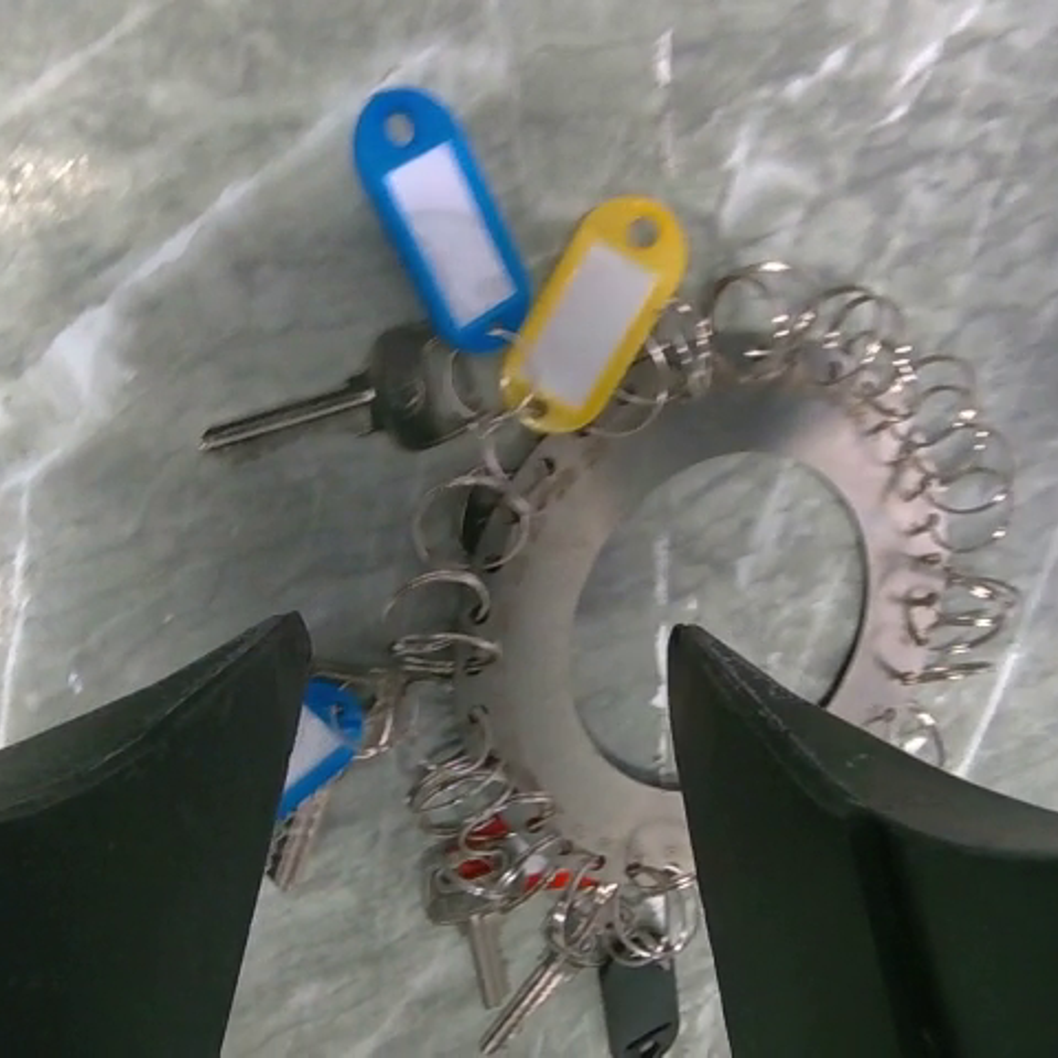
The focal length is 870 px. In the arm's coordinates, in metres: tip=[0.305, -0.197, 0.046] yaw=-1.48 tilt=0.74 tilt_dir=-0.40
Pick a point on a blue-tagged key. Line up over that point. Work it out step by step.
Blue-tagged key: at (419, 175)
Going straight down, the gripper lands at: (425, 583)
Gap right in the picture ≈ -0.003 m
Gap up in the picture ≈ 0.079 m
Picture right, in the arm's axes = (cos(yaw), sin(yaw)) = (cos(-1.48), sin(-1.48)) = (0.091, -0.996)
Picture up, in the arm's axes = (-sin(yaw), cos(yaw)) = (0.996, 0.091)
Move = gap right × picture right + gap up × picture up = -0.003 × (0.091, -0.996) + 0.079 × (0.996, 0.091) = (0.078, 0.010) m
Target = tip + move = (0.305, -0.197) + (0.078, 0.010) = (0.383, -0.187) m
Distance to move = √(0.078² + 0.010²) = 0.079 m
Lined up already (within 0.02 m)? 0.079 ≥ 0.02, so no
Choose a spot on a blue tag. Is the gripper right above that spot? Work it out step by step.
Blue tag: at (331, 717)
Going straight down, the gripper lands at: (425, 583)
Gap right in the picture ≈ -0.021 m
Gap up in the picture ≈ -0.026 m
Picture right, in the arm's axes = (cos(yaw), sin(yaw)) = (cos(-1.48), sin(-1.48)) = (0.091, -0.996)
Picture up, in the arm's axes = (-sin(yaw), cos(yaw)) = (0.996, 0.091)
Move = gap right × picture right + gap up × picture up = -0.021 × (0.091, -0.996) + (-0.026) × (0.996, 0.091) = (-0.028, 0.019) m
Target = tip + move = (0.305, -0.197) + (-0.028, 0.019) = (0.277, -0.178) m
Distance to move = √((-0.028)² + 0.019²) = 0.034 m
Lined up (within 0.02 m)? 0.034 ≥ 0.02, so no
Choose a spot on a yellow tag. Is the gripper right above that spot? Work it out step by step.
Yellow tag: at (620, 270)
Going straight down, the gripper lands at: (425, 583)
Gap right in the picture ≈ 0.036 m
Gap up in the picture ≈ 0.063 m
Picture right, in the arm's axes = (cos(yaw), sin(yaw)) = (cos(-1.48), sin(-1.48)) = (0.091, -0.996)
Picture up, in the arm's axes = (-sin(yaw), cos(yaw)) = (0.996, 0.091)
Move = gap right × picture right + gap up × picture up = 0.036 × (0.091, -0.996) + 0.063 × (0.996, 0.091) = (0.066, -0.030) m
Target = tip + move = (0.305, -0.197) + (0.066, -0.030) = (0.371, -0.227) m
Distance to move = √(0.066² + (-0.030)²) = 0.072 m
Lined up (within 0.02 m)? 0.072 ≥ 0.02, so no
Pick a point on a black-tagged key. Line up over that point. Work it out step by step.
Black-tagged key: at (640, 992)
Going straight down, the gripper lands at: (425, 583)
Gap right in the picture ≈ 0.059 m
Gap up in the picture ≈ -0.124 m
Picture right, in the arm's axes = (cos(yaw), sin(yaw)) = (cos(-1.48), sin(-1.48)) = (0.091, -0.996)
Picture up, in the arm's axes = (-sin(yaw), cos(yaw)) = (0.996, 0.091)
Move = gap right × picture right + gap up × picture up = 0.059 × (0.091, -0.996) + (-0.124) × (0.996, 0.091) = (-0.118, -0.070) m
Target = tip + move = (0.305, -0.197) + (-0.118, -0.070) = (0.187, -0.267) m
Distance to move = √((-0.118)² + (-0.070)²) = 0.137 m
Lined up already (within 0.02 m)? 0.137 ≥ 0.02, so no
